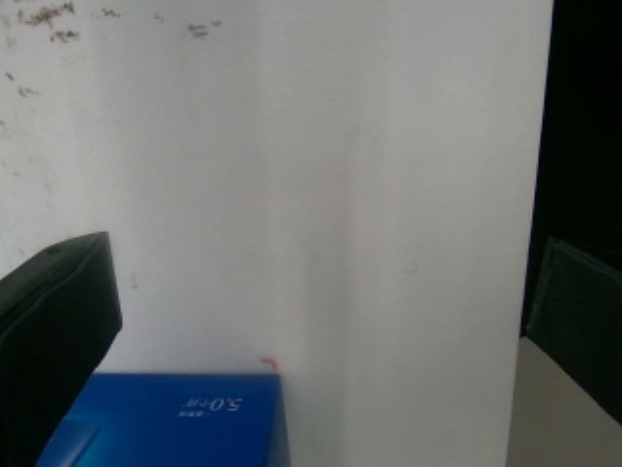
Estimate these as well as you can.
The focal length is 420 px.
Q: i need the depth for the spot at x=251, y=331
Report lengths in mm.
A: Approx. 251 millimetres
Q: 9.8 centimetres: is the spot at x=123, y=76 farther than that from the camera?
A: Yes
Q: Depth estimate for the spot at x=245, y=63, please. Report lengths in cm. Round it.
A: Approx. 20 centimetres
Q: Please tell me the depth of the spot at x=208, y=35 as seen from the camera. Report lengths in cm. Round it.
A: Approx. 20 centimetres
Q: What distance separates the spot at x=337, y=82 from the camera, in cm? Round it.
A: Approx. 21 centimetres
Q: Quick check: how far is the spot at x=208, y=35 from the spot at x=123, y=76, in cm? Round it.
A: Approx. 5 centimetres
